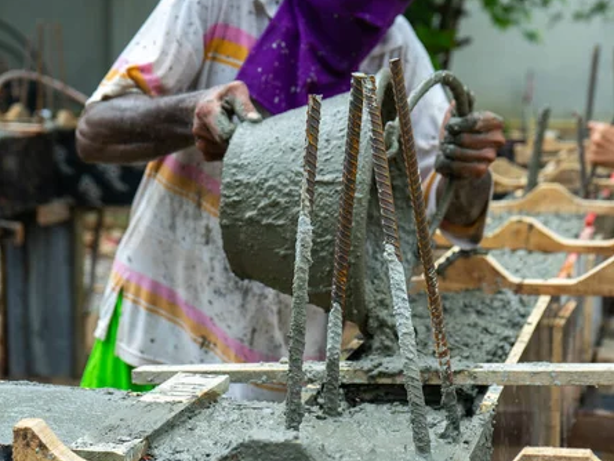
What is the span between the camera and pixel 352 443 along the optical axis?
1.60 metres

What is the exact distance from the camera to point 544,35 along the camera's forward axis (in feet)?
38.7

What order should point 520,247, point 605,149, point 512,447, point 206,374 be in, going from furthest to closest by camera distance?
point 605,149 > point 520,247 > point 512,447 > point 206,374

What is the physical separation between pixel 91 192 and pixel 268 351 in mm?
4704

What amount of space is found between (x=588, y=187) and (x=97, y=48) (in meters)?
8.67

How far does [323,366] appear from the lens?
1.87 metres

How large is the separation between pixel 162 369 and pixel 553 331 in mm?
1419

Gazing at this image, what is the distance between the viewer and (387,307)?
215 centimetres

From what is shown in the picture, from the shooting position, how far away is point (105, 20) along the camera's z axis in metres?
12.6

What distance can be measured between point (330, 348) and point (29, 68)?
32.9 feet

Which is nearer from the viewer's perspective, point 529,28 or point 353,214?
point 353,214

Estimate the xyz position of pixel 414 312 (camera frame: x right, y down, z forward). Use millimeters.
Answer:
(249, 190, 2503)

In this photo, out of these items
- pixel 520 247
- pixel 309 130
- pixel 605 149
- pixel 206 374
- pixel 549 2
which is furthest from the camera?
pixel 549 2

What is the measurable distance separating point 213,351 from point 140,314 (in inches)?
7.9

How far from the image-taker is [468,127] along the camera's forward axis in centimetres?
240

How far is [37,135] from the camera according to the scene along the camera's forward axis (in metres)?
6.73

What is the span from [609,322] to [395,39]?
336 centimetres

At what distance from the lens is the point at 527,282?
2813 mm

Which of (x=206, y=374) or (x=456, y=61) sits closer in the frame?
(x=206, y=374)

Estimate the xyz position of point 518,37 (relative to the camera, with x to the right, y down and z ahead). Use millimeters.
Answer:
(2345, -2138, 11993)

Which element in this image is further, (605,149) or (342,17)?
(605,149)

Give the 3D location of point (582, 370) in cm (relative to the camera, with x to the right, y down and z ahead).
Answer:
(43, 22, 170)

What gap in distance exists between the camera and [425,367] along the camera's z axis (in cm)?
189
